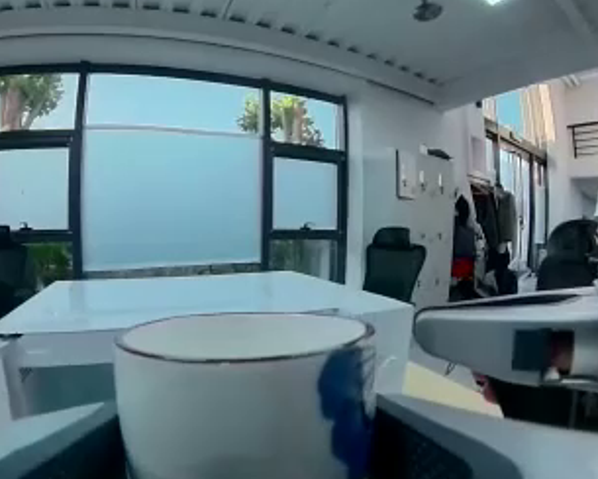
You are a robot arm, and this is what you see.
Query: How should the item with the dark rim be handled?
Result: Keep it upright and grip it gently so it doesn't chip or spill.
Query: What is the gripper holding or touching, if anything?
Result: A white cup with a blue pattern, between its jaws
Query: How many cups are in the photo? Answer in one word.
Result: One
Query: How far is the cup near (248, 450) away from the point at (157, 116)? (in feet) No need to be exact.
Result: 9 feet
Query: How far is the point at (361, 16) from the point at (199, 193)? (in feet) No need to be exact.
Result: 7 feet
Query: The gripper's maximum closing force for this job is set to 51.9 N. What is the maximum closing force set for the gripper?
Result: 51.9 N
